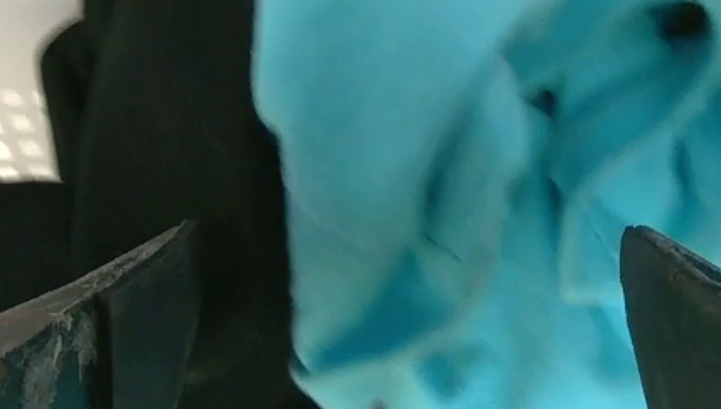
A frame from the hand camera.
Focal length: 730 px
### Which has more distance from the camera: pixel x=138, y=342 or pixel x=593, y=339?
Pixel x=593, y=339

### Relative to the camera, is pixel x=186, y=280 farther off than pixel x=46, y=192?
No

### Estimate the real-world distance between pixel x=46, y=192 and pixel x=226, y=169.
2.7in

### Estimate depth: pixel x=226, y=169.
7.2in

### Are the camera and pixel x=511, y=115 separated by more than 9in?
No

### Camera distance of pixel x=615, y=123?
6.8in

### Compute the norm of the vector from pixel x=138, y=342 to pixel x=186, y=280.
1.0in

